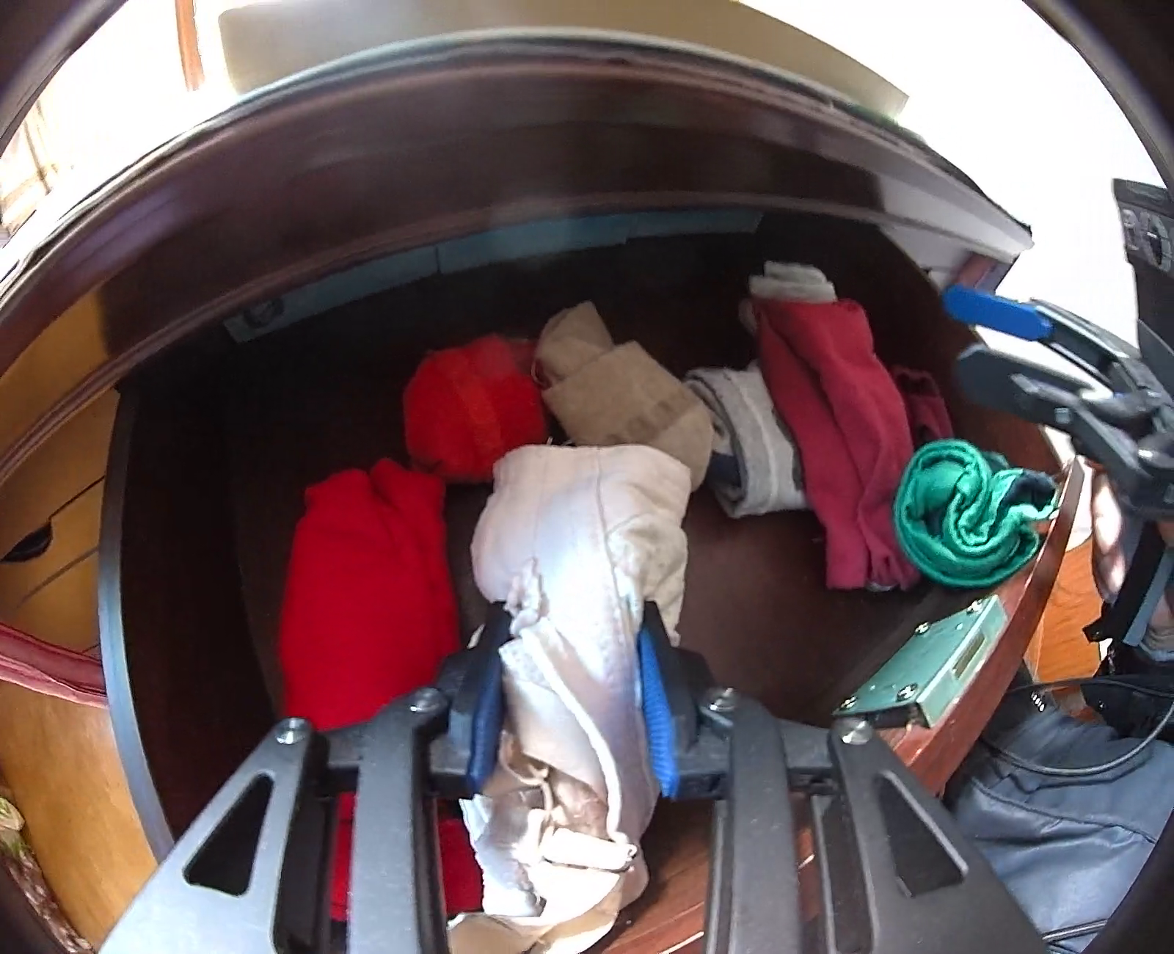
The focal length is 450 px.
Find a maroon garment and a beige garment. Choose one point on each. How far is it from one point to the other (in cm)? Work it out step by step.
Maroon garment: pixel (841, 409), depth ~ 15.3 cm
Beige garment: pixel (609, 395), depth ~ 16.0 cm
Offset across the image ~ 9.3 cm
Depth offset = 16.0 - 15.3 = 0.7 cm
Straight-line distance = sqrt(offset across the image**2 + depth offset**2) = sqrt(9.3**2 + 0.7**2) = 9.3 cm
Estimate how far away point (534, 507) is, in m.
0.13
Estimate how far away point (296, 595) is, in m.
0.12
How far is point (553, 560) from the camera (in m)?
0.11
